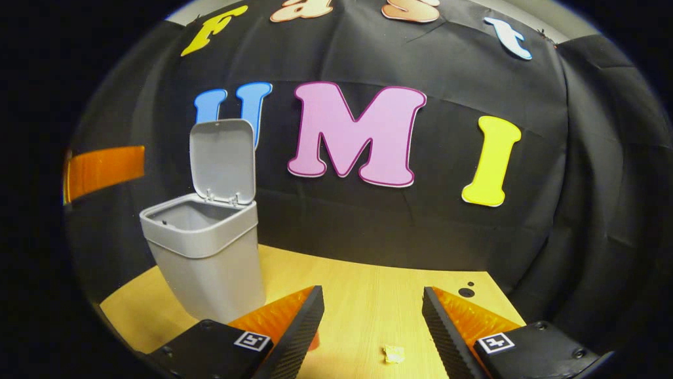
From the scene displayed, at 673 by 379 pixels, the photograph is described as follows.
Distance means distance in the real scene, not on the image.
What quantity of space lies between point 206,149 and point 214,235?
24.7 cm

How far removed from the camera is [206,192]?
1.466 ft

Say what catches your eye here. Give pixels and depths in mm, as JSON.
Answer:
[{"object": "table", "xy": [364, 279], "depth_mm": 599}, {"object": "garbage bin", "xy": [204, 259], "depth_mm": 272}, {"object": "crumpled paper", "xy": [394, 355], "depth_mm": 295}]

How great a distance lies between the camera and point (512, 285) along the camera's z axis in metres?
0.599

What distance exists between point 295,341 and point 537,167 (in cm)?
83.4

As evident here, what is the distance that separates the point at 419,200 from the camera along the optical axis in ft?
1.884

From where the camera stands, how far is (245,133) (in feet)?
1.272

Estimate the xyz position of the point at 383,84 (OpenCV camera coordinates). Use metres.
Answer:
(0.117, -0.332, 0.502)

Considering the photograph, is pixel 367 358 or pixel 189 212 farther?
pixel 189 212

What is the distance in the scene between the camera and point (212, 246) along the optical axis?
28.3cm

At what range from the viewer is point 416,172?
55.1cm

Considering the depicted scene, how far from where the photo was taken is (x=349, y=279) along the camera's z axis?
0.601m

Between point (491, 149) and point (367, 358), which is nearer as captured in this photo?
point (367, 358)

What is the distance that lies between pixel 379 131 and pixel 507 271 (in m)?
0.814

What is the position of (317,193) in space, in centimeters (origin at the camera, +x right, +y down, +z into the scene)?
(-5.7, 1.4, 62.4)

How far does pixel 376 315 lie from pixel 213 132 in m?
0.639

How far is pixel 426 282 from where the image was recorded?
58.1cm

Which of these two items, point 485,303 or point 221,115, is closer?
point 485,303
